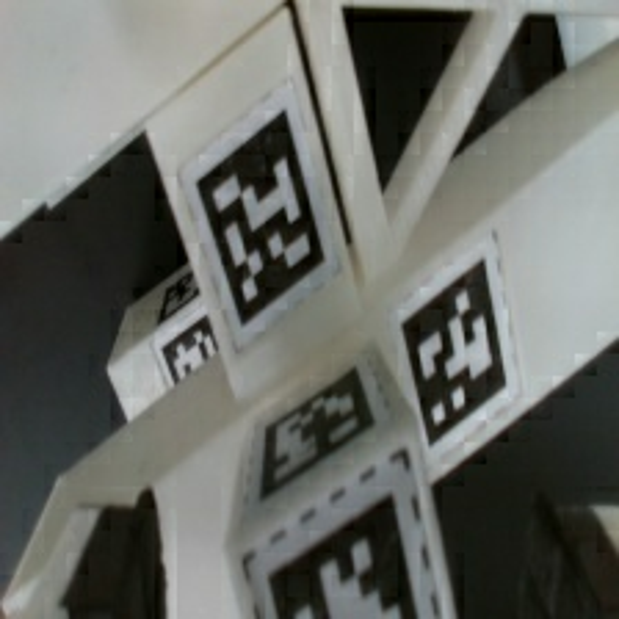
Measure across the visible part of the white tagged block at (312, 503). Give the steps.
True span ≈ 2.8 cm
Edge pixels: (244, 517), (426, 481)
Span in pixels = √((426 - 244)² + (517 - 481)²) = 186 px
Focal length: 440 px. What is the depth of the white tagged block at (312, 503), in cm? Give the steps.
Depth = focal length × true span / span in pixels = 440 × 2.8 / 186 = 6.6 cm
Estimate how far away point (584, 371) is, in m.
0.221
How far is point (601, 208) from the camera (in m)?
0.099
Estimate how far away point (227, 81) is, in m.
0.086
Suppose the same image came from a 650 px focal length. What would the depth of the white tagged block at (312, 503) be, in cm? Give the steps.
Depth = focal length × true span / span in pixels = 650 × 2.8 / 186 = 9.8 cm
